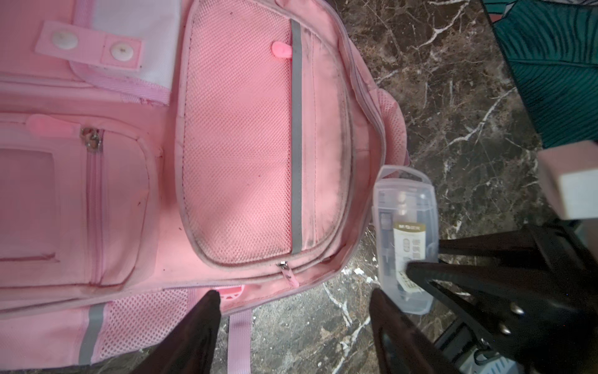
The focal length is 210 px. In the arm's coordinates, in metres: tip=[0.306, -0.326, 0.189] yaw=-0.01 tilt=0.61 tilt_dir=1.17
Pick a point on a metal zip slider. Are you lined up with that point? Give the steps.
Metal zip slider: at (90, 133)
Going straight down, the gripper lands at: (266, 257)
Gap right in the image ≈ -0.122 m
Gap up in the image ≈ 0.087 m
Image right, in the arm's axes = (cos(yaw), sin(yaw)) = (cos(-0.01), sin(-0.01)) = (1.000, -0.010)
Image up, in the arm's axes = (-sin(yaw), cos(yaw)) = (0.010, 1.000)
Move = gap right * image right + gap up * image up = -0.122 * (1.000, -0.010) + 0.087 * (0.010, 1.000) = (-0.121, 0.088) m
New position = tip + move = (0.306, -0.326) + (-0.121, 0.088) = (0.185, -0.238) m
Distance to move = sqrt((-0.121)^2 + 0.088^2) = 0.150 m
Lined up (within 0.02 m)? 0.150 >= 0.02, so no
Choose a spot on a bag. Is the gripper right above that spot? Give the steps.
Bag: at (202, 129)
Going straight down, the gripper lands at: (266, 257)
Gap right in the image ≈ -0.051 m
Gap up in the image ≈ 0.094 m
Image right, in the arm's axes = (cos(yaw), sin(yaw)) = (cos(-0.01), sin(-0.01)) = (1.000, -0.010)
Image up, in the arm's axes = (-sin(yaw), cos(yaw)) = (0.010, 1.000)
Move = gap right * image right + gap up * image up = -0.051 * (1.000, -0.010) + 0.094 * (0.010, 1.000) = (-0.050, 0.095) m
New position = tip + move = (0.306, -0.326) + (-0.050, 0.095) = (0.256, -0.231) m
Distance to move = sqrt((-0.050)^2 + 0.095^2) = 0.107 m
Lined up (within 0.02 m)? 0.107 >= 0.02, so no
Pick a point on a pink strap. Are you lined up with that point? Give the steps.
Pink strap: at (239, 321)
Going straight down, the gripper lands at: (266, 257)
Gap right in the image ≈ -0.017 m
Gap up in the image ≈ -0.087 m
Image right, in the arm's axes = (cos(yaw), sin(yaw)) = (cos(-0.01), sin(-0.01)) = (1.000, -0.010)
Image up, in the arm's axes = (-sin(yaw), cos(yaw)) = (0.010, 1.000)
Move = gap right * image right + gap up * image up = -0.017 * (1.000, -0.010) + (-0.087) * (0.010, 1.000) = (-0.018, -0.087) m
New position = tip + move = (0.306, -0.326) + (-0.018, -0.087) = (0.288, -0.413) m
Distance to move = sqrt((-0.018)^2 + (-0.087)^2) = 0.089 m
Lined up (within 0.02 m)? 0.089 >= 0.02, so no
